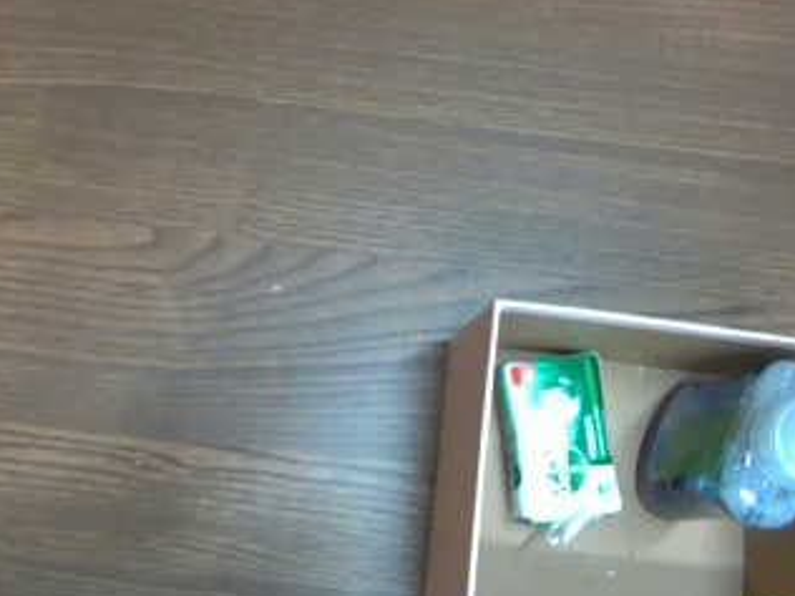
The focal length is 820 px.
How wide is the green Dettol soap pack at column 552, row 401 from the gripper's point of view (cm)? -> 5.6 cm
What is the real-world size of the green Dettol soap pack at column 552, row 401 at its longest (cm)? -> 10.4 cm
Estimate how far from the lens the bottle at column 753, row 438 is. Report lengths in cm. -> 37.1 cm
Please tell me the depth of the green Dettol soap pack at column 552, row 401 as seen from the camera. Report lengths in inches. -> 17.6 in
